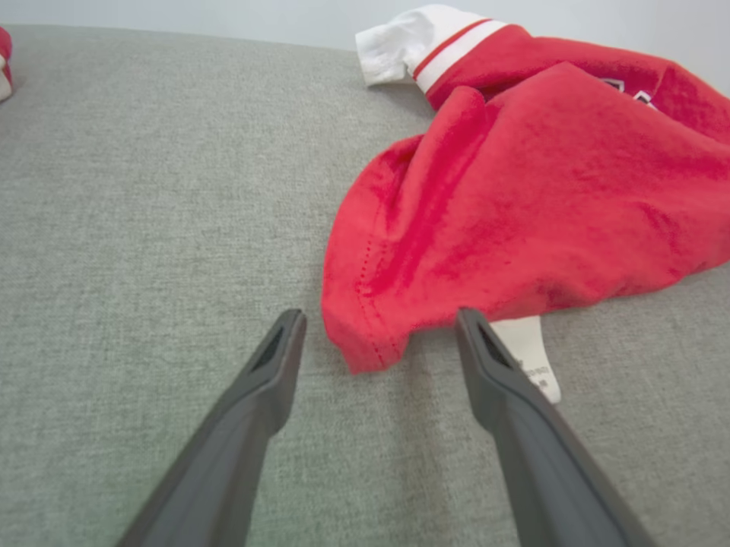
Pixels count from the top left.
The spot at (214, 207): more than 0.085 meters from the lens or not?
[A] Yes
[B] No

A

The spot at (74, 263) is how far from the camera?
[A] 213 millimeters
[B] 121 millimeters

B

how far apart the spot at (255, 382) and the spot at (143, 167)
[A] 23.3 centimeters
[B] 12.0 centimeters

B

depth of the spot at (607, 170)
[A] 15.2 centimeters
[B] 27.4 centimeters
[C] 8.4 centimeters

A

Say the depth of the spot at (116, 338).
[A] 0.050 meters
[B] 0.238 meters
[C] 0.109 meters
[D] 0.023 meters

C

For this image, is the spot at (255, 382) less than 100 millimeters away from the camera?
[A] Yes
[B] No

A

